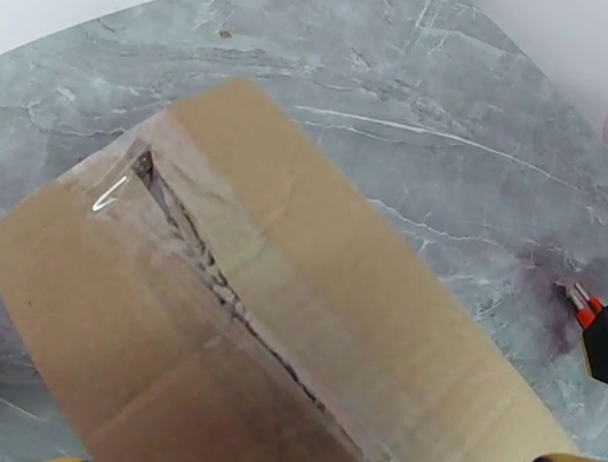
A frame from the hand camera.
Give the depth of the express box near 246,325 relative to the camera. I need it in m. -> approx. 0.15 metres
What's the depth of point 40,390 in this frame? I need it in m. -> approx. 0.28 metres
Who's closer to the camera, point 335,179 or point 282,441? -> point 282,441
